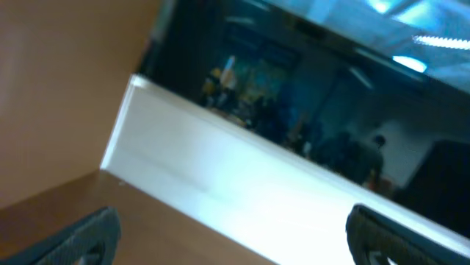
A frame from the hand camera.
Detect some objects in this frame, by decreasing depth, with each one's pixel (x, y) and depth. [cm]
1. ceiling light: [232, 19]; 88.8 cm
2. white panel: [275, 202]; 85.4 cm
3. ceiling light: [358, 73]; 83.7 cm
4. ceiling light: [410, 62]; 80.1 cm

